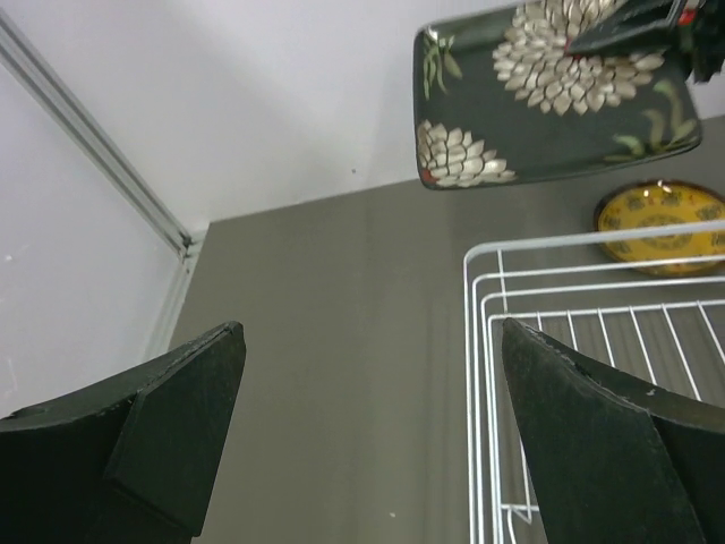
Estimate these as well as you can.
Depth to pixel (418, 435), please. Reply in plain English.
Answer: Around 0.445 m.
Would you say pixel (341, 295) is behind pixel (633, 441), depth-wise, from the camera's view? Return a boolean.
Answer: True
From the camera, how far is pixel (232, 343)? Reply in plain English.
Answer: It's roughly 0.137 m from the lens.
How far away does pixel (130, 483) sit from the point where this was shot? Reply in plain English.
Answer: 0.081 m or so.
For my depth test, please say which of pixel (369, 390) and pixel (90, 139) is the farther object. Reply in plain English.
Answer: Pixel (90, 139) is deeper.
